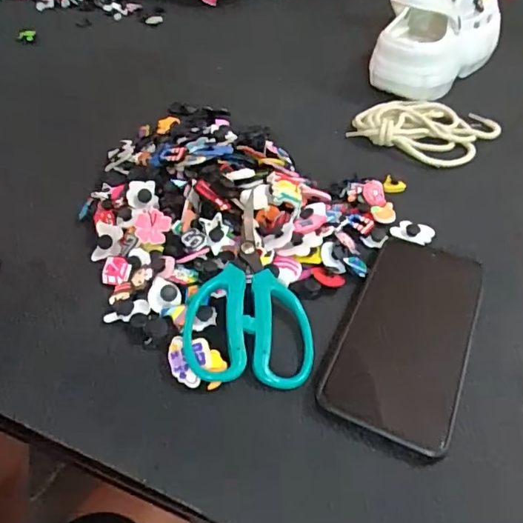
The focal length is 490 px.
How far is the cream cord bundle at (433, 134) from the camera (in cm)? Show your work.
Edge pixels: (355, 115), (476, 155)
True span ≈ 13.8 cm
Span in pixels = √((476 − 355)² + (155 − 115)²) = 127 px
Depth = focal length × true span ÷ span in pixels = 490 × 13.8 ÷ 127 = 53.2 cm
